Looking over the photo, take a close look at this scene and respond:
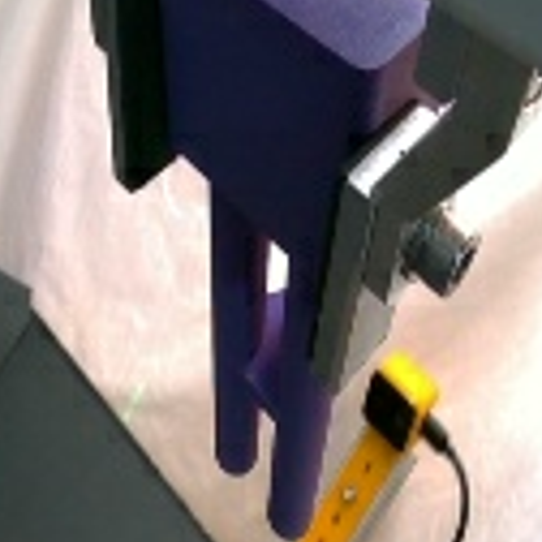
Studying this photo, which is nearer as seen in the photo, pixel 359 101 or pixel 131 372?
pixel 359 101

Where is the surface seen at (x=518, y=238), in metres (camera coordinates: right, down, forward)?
(0.202, -0.018, 0.584)

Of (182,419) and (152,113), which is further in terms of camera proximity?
(182,419)

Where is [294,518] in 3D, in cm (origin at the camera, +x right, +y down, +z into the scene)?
(0.7, 5.5, 19.6)

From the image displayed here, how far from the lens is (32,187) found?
76.6 cm

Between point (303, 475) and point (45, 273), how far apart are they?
1.960ft

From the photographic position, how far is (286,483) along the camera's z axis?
18.8 cm

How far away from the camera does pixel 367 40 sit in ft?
0.375

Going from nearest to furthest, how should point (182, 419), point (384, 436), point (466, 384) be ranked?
point (384, 436) → point (466, 384) → point (182, 419)

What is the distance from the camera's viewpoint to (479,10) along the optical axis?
0.236 ft

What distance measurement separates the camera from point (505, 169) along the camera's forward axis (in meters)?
0.602

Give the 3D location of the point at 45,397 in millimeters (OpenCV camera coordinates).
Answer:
(-197, 82, 565)

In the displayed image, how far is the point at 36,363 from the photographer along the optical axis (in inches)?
23.12

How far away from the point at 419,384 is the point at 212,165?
0.389m

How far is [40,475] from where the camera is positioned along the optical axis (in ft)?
1.688

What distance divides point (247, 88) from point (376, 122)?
0.085 ft

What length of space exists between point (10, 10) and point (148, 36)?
2.665 ft

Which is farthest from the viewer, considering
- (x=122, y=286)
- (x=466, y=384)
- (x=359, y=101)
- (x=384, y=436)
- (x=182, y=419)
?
(x=122, y=286)

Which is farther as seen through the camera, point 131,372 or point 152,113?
point 131,372

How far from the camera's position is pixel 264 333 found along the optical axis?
7.33 inches

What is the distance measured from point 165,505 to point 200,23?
17.02 inches

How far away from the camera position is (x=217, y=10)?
0.411 ft

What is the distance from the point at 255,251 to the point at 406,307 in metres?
0.446
